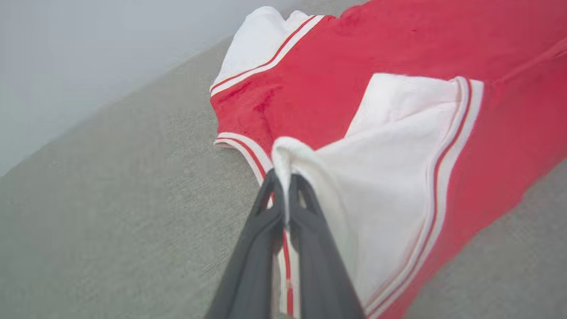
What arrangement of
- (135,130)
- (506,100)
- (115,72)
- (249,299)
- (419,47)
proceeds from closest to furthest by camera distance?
(249,299) → (506,100) → (419,47) → (135,130) → (115,72)

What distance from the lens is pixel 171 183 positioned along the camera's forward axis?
244 mm

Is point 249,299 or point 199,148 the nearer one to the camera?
point 249,299

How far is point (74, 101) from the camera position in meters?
0.51

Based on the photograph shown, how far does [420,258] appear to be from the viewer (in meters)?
0.16

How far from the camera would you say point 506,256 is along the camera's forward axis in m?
0.15

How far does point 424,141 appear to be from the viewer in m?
0.18

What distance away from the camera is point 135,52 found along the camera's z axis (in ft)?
1.61

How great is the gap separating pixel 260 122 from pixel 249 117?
1.2cm

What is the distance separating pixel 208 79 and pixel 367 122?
0.21 metres

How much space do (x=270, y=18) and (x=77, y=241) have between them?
0.32 metres

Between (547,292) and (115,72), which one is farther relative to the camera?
(115,72)

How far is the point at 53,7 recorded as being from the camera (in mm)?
400

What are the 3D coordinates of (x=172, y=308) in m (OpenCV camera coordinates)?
(-0.077, 0.103, 0.183)

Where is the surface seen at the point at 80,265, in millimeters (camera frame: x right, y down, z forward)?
(-171, 90, 224)

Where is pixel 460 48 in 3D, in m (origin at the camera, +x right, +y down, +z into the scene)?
(0.174, -0.109, 0.238)

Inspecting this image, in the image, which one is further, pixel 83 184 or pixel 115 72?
pixel 115 72

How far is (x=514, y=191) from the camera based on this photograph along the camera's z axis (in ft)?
0.55

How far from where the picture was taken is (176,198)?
9.13 inches

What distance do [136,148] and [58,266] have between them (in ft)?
0.41

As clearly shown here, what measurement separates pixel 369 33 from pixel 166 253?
0.30 m

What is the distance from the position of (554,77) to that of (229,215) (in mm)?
296

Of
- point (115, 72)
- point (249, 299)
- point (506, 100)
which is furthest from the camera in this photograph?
point (115, 72)
